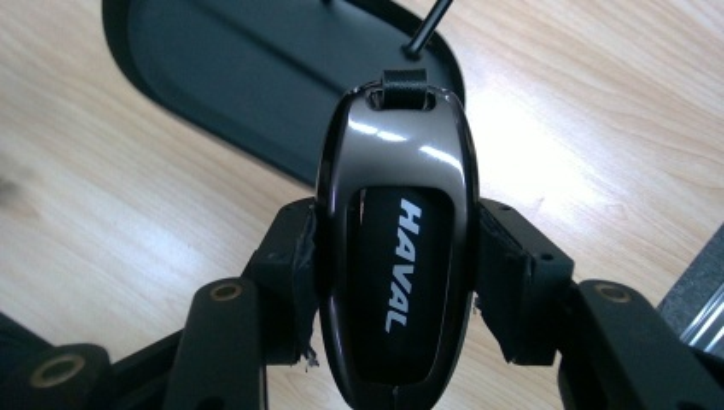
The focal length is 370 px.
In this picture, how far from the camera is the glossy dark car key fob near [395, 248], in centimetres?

9.4 centimetres

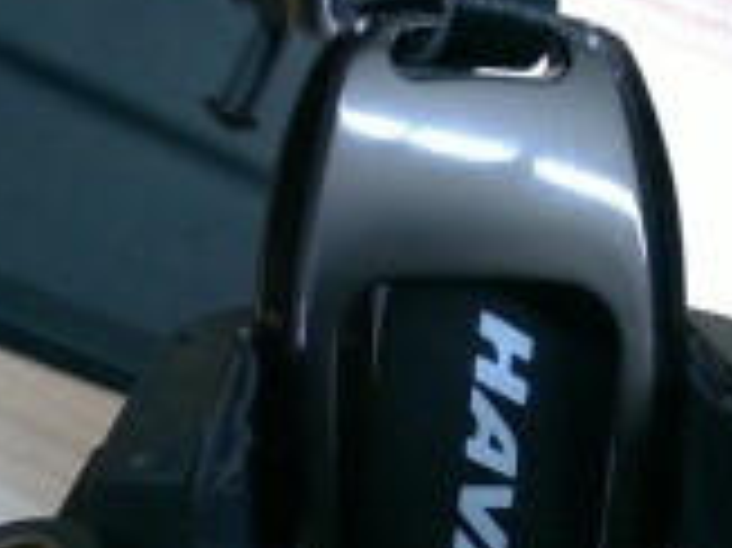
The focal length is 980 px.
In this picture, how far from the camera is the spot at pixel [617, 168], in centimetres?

9.1 centimetres

